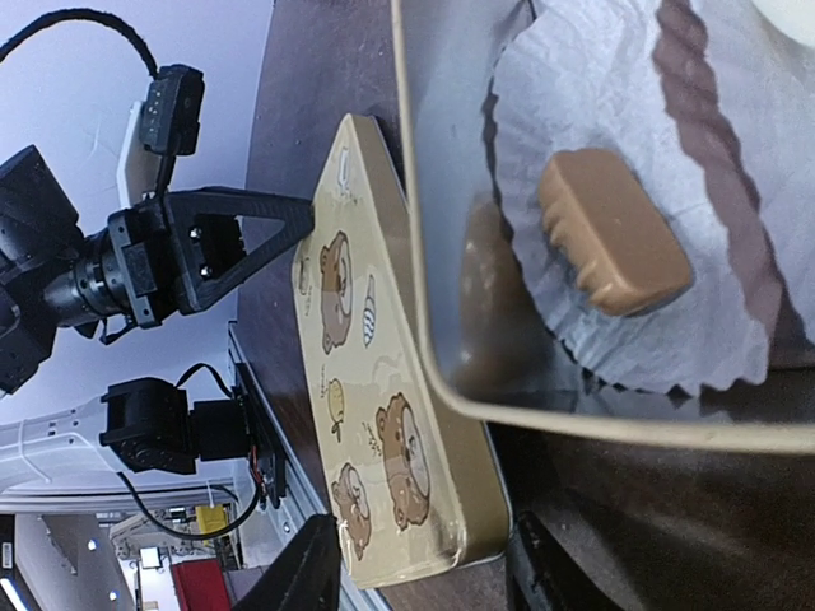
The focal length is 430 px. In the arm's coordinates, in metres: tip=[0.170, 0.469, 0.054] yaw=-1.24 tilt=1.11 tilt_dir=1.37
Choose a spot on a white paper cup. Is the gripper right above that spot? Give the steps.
White paper cup: pixel (599, 115)
Going straight down, the gripper lands at: (449, 526)
Gap right in the picture ≈ 0.035 m
Gap up in the picture ≈ 0.093 m
Picture right, in the arm's axes = (cos(yaw), sin(yaw)) = (cos(-1.24), sin(-1.24)) = (0.325, -0.946)
Picture up, in the arm's axes = (-sin(yaw), cos(yaw)) = (0.946, 0.325)
Move = gap right × picture right + gap up × picture up = 0.035 × (0.325, -0.946) + 0.093 × (0.946, 0.325) = (0.099, -0.003) m
Target = tip + move = (0.170, 0.469) + (0.099, -0.003) = (0.269, 0.466) m
Length of the move = √(0.099² + (-0.003)²) = 0.099 m
Lined up (within 0.02 m)? 0.099 ≥ 0.02, so no
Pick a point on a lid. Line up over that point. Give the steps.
Lid: pixel (376, 382)
Going straight down, the gripper lands at: (449, 526)
Gap right in the picture ≈ -0.048 m
Gap up in the picture ≈ 0.031 m
Picture right, in the arm's axes = (cos(yaw), sin(yaw)) = (cos(-1.24), sin(-1.24)) = (0.325, -0.946)
Picture up, in the arm's axes = (-sin(yaw), cos(yaw)) = (0.946, 0.325)
Move = gap right × picture right + gap up × picture up = -0.048 × (0.325, -0.946) + 0.031 × (0.946, 0.325) = (0.014, 0.055) m
Target = tip + move = (0.170, 0.469) + (0.014, 0.055) = (0.184, 0.524) m
Length of the move = √(0.014² + 0.055²) = 0.057 m
Lined up already (within 0.02 m)? 0.057 ≥ 0.02, so no
